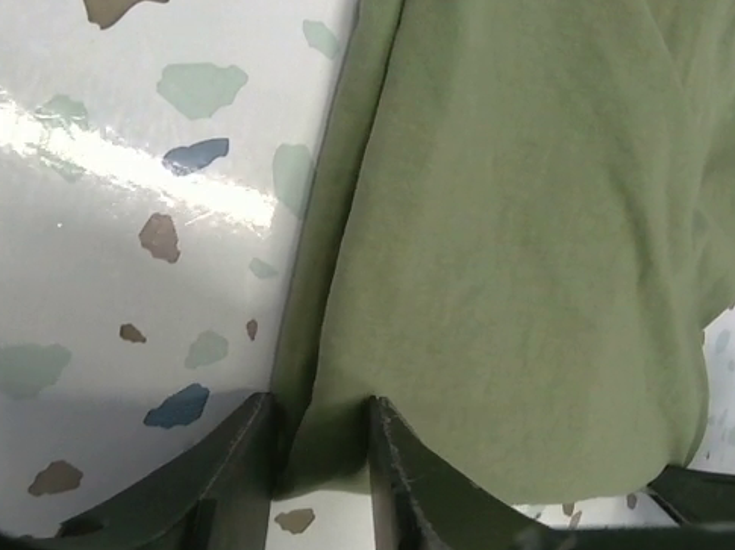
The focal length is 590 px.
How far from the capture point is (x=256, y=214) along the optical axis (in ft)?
0.466

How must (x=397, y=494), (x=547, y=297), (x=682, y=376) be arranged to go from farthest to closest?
(x=682, y=376) > (x=547, y=297) > (x=397, y=494)

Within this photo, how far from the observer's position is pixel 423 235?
15.9 centimetres

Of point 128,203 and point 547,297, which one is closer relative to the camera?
point 128,203

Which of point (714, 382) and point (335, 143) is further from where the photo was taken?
point (714, 382)

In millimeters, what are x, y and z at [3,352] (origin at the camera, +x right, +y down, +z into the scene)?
(-70, 15, 111)

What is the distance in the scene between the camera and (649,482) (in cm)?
26.4

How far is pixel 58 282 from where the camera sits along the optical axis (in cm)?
11.6

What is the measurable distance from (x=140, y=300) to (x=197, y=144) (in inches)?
1.44

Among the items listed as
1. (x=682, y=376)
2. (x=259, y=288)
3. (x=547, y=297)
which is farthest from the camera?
(x=682, y=376)

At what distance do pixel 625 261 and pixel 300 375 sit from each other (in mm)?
130

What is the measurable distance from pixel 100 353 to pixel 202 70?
0.065m

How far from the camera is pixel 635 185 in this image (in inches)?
8.14

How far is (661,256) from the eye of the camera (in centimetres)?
22.2

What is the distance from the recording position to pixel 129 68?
120mm

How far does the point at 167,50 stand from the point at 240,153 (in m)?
0.026

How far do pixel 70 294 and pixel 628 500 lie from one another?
0.282 m

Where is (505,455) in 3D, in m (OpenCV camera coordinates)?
(0.044, 0.058, 0.187)

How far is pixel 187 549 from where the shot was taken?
66 millimetres

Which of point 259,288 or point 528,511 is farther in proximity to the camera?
point 528,511

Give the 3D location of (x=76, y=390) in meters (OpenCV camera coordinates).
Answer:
(-0.061, 0.024, 0.120)

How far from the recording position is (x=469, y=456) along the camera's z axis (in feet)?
0.584

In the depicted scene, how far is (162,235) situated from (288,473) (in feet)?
0.213
